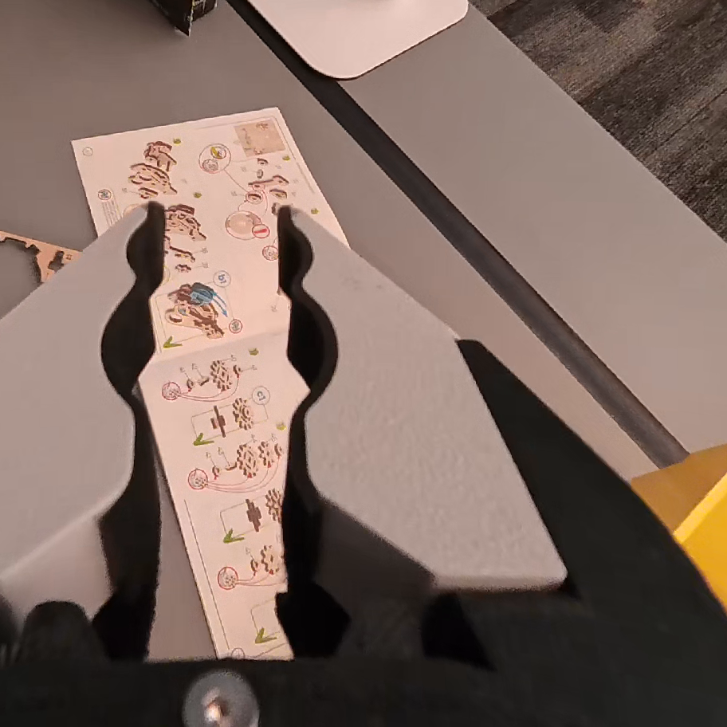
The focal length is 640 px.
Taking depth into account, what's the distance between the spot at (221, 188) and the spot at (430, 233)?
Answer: 139 millimetres
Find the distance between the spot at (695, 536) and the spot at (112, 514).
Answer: 391 millimetres
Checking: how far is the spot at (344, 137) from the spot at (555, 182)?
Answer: 155 millimetres
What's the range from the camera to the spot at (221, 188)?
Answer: 378 millimetres
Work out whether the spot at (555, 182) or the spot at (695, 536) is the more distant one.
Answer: The spot at (555, 182)
